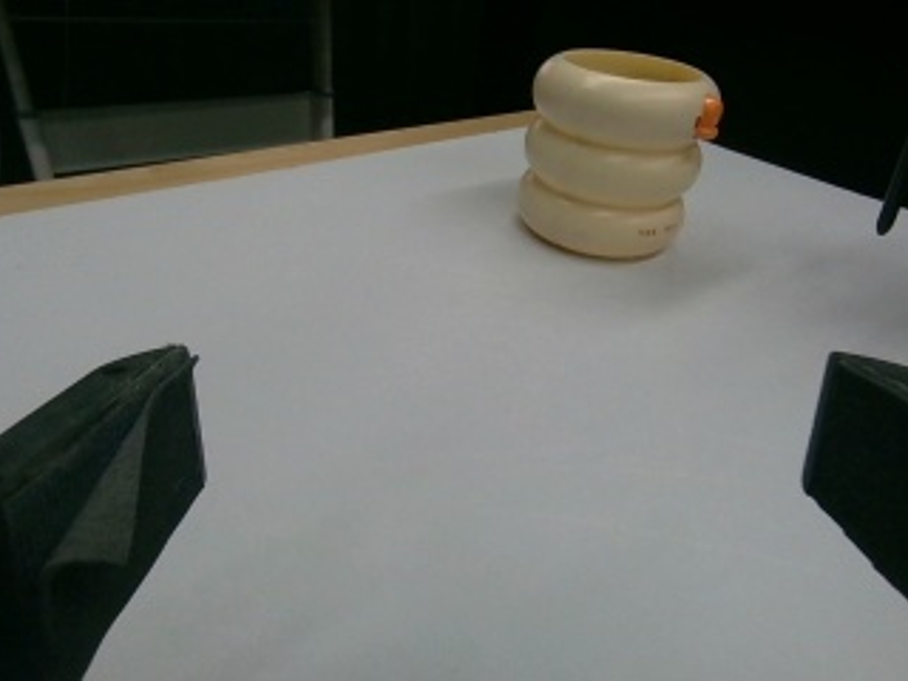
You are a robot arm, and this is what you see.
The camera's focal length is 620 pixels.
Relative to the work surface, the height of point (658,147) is 7.1 centimetres.
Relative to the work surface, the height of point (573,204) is 3.3 centimetres.
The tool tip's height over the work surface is 9.2 centimetres.
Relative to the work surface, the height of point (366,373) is 0.0 centimetres.
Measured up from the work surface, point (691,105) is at 9.3 centimetres.
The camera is 16.2 centimetres above the work surface.
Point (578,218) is 2.7 centimetres above the work surface.
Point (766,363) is 0.0 centimetres above the work surface.
